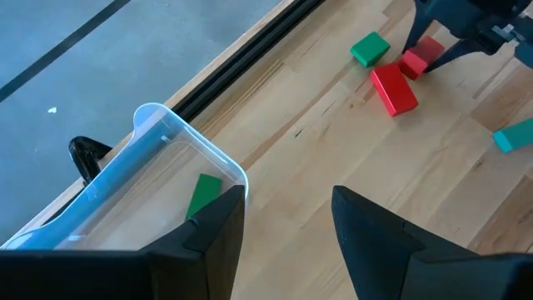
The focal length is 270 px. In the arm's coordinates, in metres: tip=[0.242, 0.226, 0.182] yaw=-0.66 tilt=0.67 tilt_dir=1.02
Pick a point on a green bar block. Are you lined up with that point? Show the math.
Green bar block: pixel (513, 137)
Going straight down, the gripper lands at: (293, 225)
Gap right in the image ≈ 0.242 m
Gap up in the image ≈ 0.089 m
Image right, in the arm's axes = (cos(yaw), sin(yaw)) = (cos(-0.66), sin(-0.66)) = (0.790, -0.613)
Image up, in the arm's axes = (-sin(yaw), cos(yaw)) = (0.613, 0.790)
Move = gap right × image right + gap up × image up = 0.242 × (0.790, -0.613) + 0.089 × (0.613, 0.790) = (0.246, -0.078) m
New position = tip + move = (0.242, 0.226) + (0.246, -0.078) = (0.488, 0.148) m
Distance to move = √(0.246² + (-0.078)²) = 0.258 m
Lined up (within 0.02 m)? 0.258 ≥ 0.02, so no
